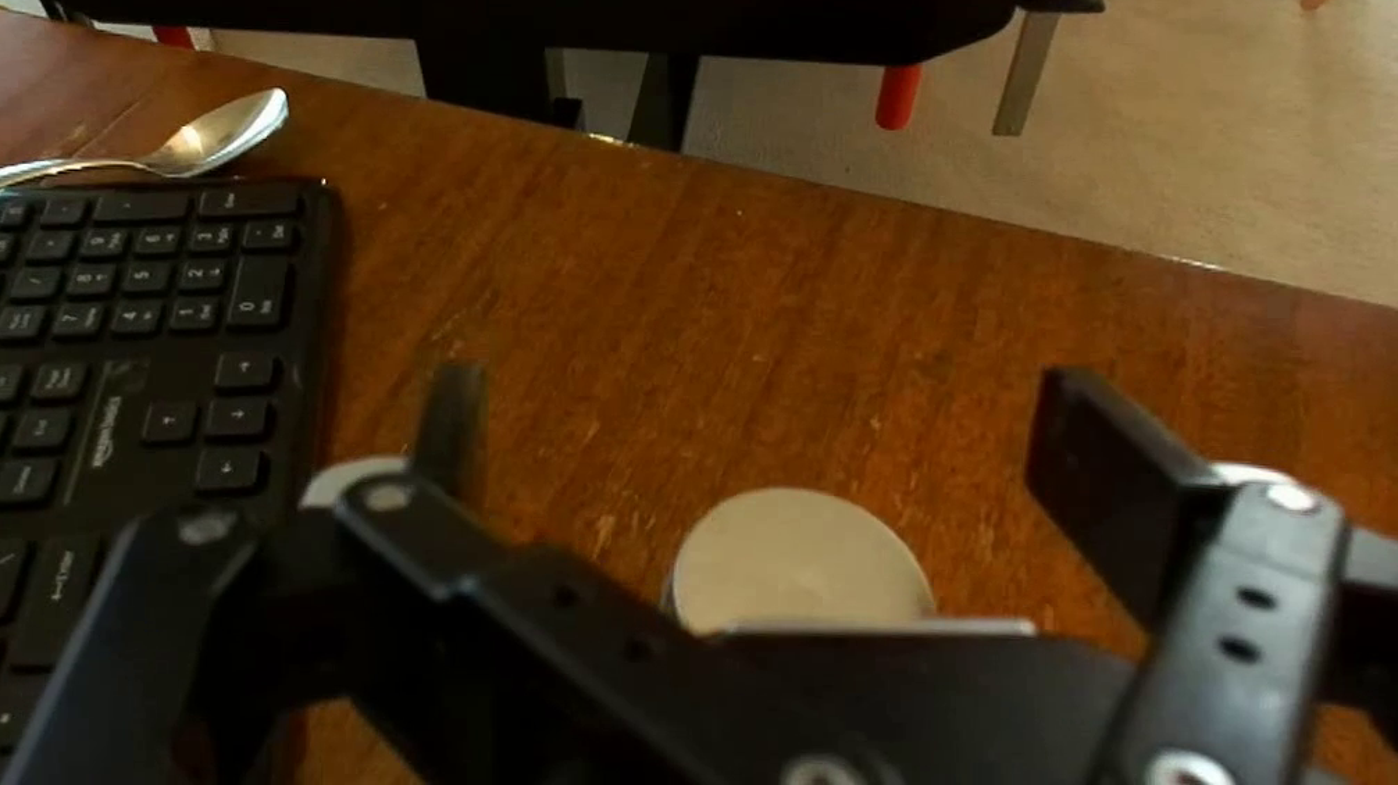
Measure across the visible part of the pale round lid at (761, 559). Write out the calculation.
Real size ≈ 4.1 cm
Endpoints: (673, 562), (913, 554)
Apparent size = √((913 - 673)² + (562 - 554)²) = 240 px
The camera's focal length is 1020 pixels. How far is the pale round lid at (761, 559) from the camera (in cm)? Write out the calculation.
Depth = focal length × real size / apparent size = 1020 × 4.1 / 240 = 17.4 cm
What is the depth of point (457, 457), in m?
0.127
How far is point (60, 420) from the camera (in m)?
0.311
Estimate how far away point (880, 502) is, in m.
0.298
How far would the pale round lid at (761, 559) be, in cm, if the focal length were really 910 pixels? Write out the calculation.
Depth = focal length × real size / apparent size = 910 × 4.1 / 240 = 15.5 cm
